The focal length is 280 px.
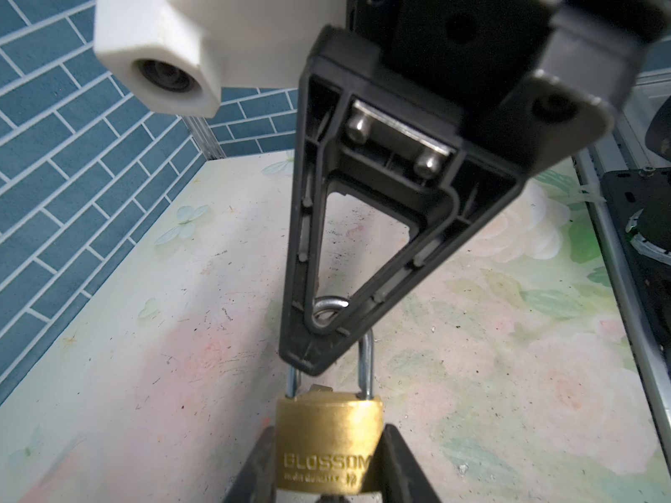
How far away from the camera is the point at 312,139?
0.080m

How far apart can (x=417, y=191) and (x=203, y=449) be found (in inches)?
12.10

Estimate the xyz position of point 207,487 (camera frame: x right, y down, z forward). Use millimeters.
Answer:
(-116, 201, 238)

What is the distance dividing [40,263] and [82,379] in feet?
0.683

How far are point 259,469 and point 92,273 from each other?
61.2 centimetres

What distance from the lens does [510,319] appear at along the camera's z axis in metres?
0.270

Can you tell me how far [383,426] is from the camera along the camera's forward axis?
8.8cm

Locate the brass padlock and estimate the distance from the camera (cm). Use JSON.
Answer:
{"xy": [328, 431], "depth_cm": 8.4}

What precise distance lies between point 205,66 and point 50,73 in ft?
1.919

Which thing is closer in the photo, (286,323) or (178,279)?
(286,323)

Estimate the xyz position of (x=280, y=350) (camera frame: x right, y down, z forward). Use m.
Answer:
(-0.017, 0.029, 0.086)

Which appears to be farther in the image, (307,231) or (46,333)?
(46,333)

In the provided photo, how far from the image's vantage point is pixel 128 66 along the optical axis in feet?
0.311

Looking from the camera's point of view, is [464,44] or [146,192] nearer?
[464,44]

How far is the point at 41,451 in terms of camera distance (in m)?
0.306

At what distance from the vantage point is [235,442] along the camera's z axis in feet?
0.844

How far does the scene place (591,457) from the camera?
193 mm

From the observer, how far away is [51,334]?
44.7 cm
